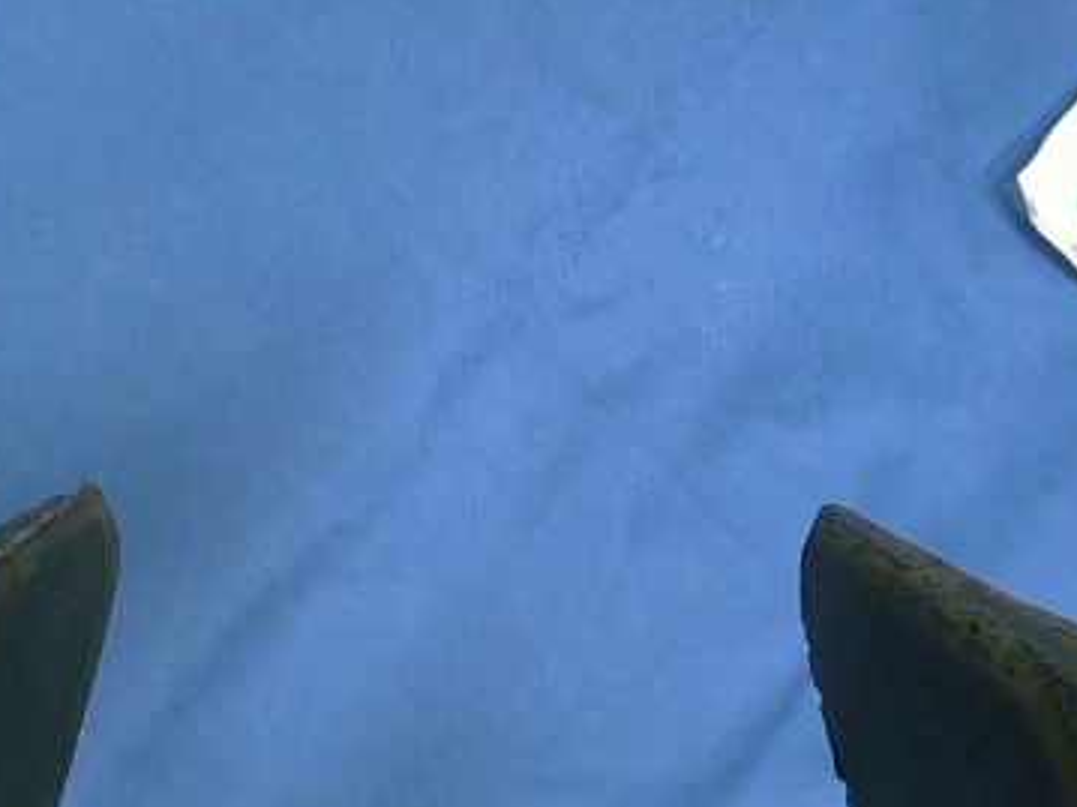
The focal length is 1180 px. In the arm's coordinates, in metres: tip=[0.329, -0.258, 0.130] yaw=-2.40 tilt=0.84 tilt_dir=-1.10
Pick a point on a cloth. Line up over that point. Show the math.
Cloth: at (475, 202)
Going straight down, the gripper lands at: (317, 439)
Error right in the picture ≈ 0.035 m
Error up in the picture ≈ 0.050 m
Picture right, in the arm's axes = (cos(yaw), sin(yaw)) = (cos(-2.40), sin(-2.40)) = (-0.737, -0.675)
Picture up, in the arm's axes = (-sin(yaw), cos(yaw)) = (0.675, -0.737)
Move = error right · picture right + error up · picture up = 0.035 · (-0.737, -0.675) + 0.050 · (0.675, -0.737) = (0.008, -0.060) m
Goal = tip + move = (0.329, -0.258) + (0.008, -0.060) = (0.337, -0.318) m
Length of the move = √(0.008² + (-0.060)²) = 0.061 m
Lined up before moving (within 0.02 m)? 0.061 ≥ 0.02, so no
